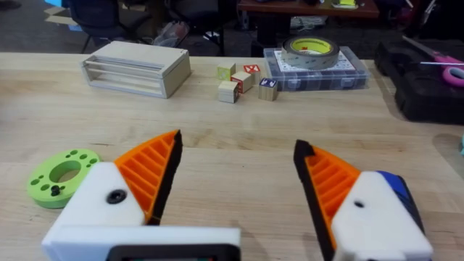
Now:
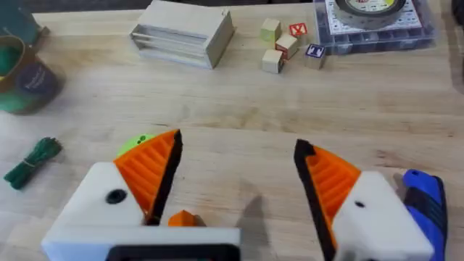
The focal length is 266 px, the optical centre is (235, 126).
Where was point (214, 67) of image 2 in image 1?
[169, 97]
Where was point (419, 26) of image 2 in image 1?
[353, 69]
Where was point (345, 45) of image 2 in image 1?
[294, 80]
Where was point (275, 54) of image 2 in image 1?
[230, 83]
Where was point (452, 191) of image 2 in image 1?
[415, 197]
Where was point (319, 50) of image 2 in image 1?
[271, 82]
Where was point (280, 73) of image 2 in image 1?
[235, 103]
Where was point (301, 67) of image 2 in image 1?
[256, 99]
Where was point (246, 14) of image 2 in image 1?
[203, 62]
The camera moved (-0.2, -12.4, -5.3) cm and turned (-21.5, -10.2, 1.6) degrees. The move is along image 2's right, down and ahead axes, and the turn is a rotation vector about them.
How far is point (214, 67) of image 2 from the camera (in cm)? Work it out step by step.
Same point in image 1: (169, 97)
Lens distortion: small
With the camera's turn undone = (169, 97) rotated by (21.5, 10.2, -1.6) degrees = (211, -10)
Parallax in y = -10 - 67 = -77 px
Pixels from centre = -10 - 126 = -136 px
Depth = (focal length * move down - pixels from centre * move ahead) / parallax = (266 * (-12.4) - (-136) * (-5.3)) / (-77) = (-3298.4 - 720.8) / (-77) = -4019.2 / (-77) = 52.2 cm
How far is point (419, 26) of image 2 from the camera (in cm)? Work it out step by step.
Same point in image 1: (353, 69)
Lens distortion: small
With the camera's turn undone = (353, 69) rotated by (21.5, 10.2, -1.6) degrees = (442, -72)
Parallax in y = -72 - 26 = -98 px
Pixels from centre = -72 - 126 = -198 px
Depth = (focal length * move down - pixels from centre * move ahead) / parallax = (266 * (-12.4) - (-198) * (-5.3)) / (-98) = (-3298.4 - 1049.4) / (-98) = -4347.8 / (-98) = 44.4 cm
